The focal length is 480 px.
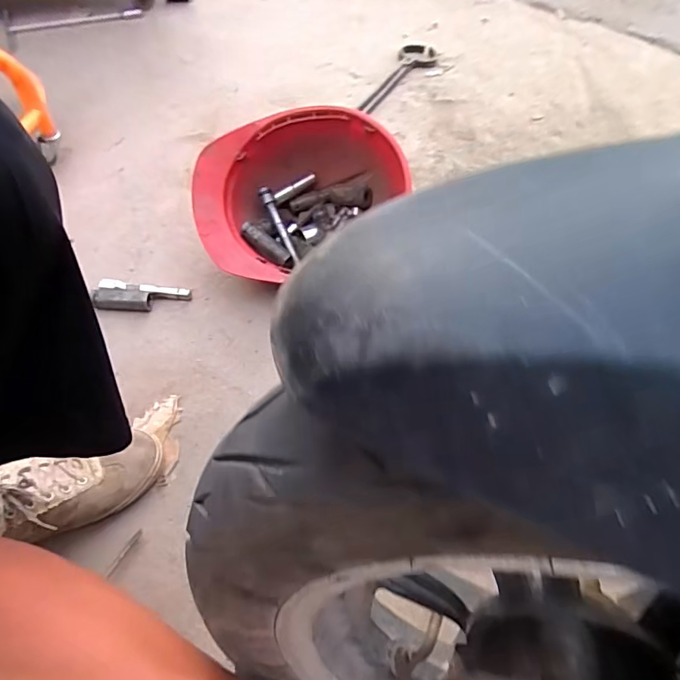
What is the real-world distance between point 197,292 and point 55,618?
19.50 inches

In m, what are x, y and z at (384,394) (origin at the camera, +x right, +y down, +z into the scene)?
(0.009, 0.011, 0.091)

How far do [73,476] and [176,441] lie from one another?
114 millimetres

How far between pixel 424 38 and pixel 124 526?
1237mm

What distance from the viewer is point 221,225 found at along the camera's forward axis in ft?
2.138

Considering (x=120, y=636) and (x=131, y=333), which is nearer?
(x=120, y=636)

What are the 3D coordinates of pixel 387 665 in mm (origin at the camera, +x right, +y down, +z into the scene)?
(30, 205, 289)

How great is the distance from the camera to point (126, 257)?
2.401 ft

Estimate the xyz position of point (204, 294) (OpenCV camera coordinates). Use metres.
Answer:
(-0.195, -0.064, 0.691)

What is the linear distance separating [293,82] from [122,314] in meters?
0.688

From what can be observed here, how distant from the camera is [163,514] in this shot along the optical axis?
0.514m

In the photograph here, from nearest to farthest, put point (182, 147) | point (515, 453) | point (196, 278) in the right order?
point (515, 453)
point (196, 278)
point (182, 147)

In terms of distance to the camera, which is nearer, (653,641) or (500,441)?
(500,441)

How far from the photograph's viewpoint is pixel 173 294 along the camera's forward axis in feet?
2.219

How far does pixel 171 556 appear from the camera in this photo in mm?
488

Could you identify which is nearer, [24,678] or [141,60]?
[24,678]

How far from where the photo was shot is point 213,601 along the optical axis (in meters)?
0.215

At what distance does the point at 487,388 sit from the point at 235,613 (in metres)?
0.199

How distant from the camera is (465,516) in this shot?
12.6cm

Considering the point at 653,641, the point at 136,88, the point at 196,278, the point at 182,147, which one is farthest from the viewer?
the point at 136,88

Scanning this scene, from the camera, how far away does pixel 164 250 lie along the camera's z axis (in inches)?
28.89

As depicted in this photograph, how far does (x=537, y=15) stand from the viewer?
124.1 centimetres

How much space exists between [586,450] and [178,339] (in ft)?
2.051
